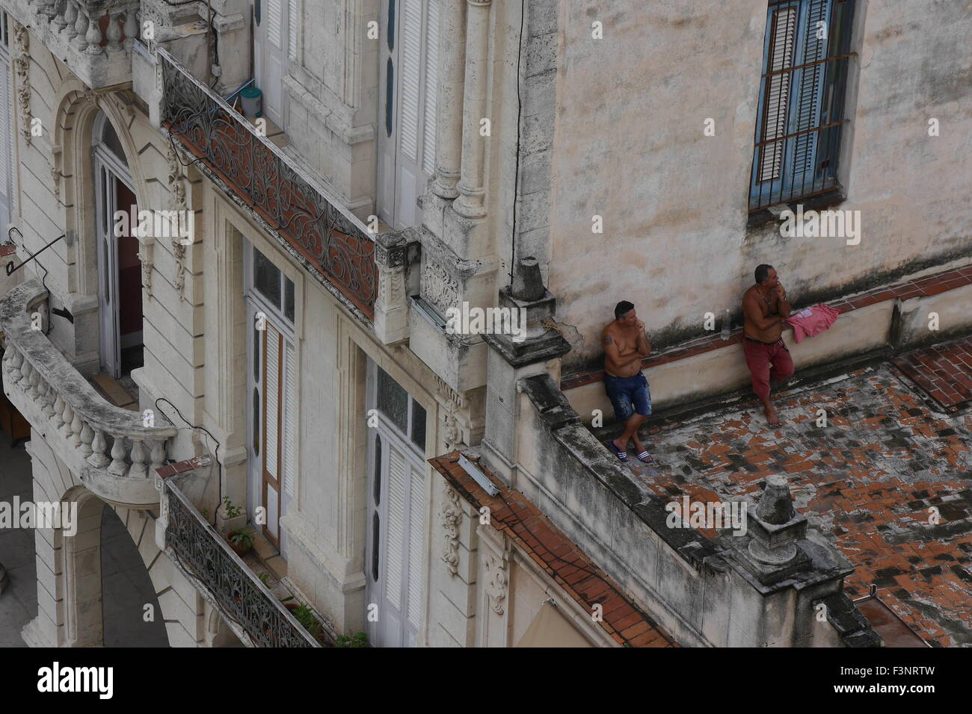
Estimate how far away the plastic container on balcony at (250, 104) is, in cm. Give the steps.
Endpoints: (251, 85), (252, 119)
True span ≈ 38.2 cm
Apparent span = sqrt((252 - 251)^2 + (119 - 85)^2) = 34 px
Focal length ≈ 2230 px
Depth = focal length * true span / apparent span = 2230 * 38.2 / 34 = 2505.5 cm
